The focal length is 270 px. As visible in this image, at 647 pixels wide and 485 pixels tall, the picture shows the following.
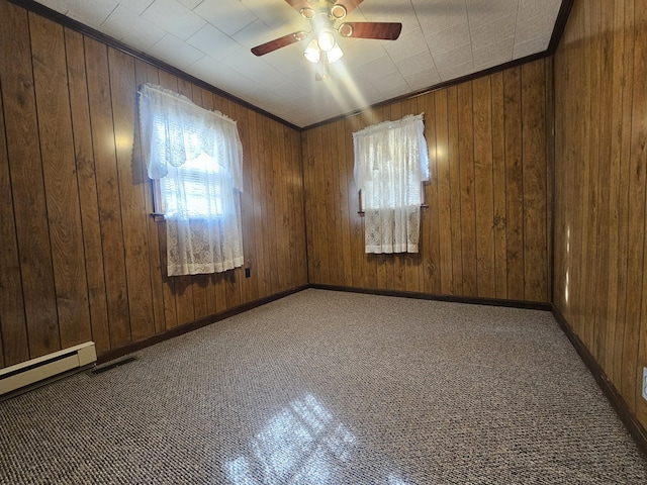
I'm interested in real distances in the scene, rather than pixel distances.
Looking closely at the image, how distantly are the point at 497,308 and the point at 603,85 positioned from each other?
1966 millimetres

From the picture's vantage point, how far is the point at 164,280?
88.7 inches

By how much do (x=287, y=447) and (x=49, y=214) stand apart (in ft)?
6.40

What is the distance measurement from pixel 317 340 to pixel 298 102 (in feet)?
8.61

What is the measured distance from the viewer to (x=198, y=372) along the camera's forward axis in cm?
165

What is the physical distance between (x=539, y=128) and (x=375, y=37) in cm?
183

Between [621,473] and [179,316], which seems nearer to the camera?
[621,473]

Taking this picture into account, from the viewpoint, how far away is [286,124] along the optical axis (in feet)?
12.0

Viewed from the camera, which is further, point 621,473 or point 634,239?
point 634,239

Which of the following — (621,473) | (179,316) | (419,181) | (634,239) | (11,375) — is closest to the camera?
(621,473)

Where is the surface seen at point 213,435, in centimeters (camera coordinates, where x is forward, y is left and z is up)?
(110, 45, -79)

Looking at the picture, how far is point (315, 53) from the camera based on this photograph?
5.93 ft

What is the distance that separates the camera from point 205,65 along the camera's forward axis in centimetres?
234

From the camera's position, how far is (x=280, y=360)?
176 cm

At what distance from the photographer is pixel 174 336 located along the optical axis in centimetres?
229

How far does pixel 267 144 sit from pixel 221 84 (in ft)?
2.80

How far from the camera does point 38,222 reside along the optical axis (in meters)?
1.63

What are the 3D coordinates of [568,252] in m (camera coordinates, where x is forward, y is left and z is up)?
(1.91, -1.75, -0.07)

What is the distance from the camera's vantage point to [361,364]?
1.66 m

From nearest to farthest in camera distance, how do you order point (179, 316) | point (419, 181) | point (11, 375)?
point (11, 375) < point (179, 316) < point (419, 181)

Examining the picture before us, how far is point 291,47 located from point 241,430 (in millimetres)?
2586

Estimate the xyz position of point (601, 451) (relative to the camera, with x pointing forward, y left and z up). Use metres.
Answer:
(0.94, -0.98, -0.74)

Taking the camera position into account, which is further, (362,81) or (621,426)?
(362,81)
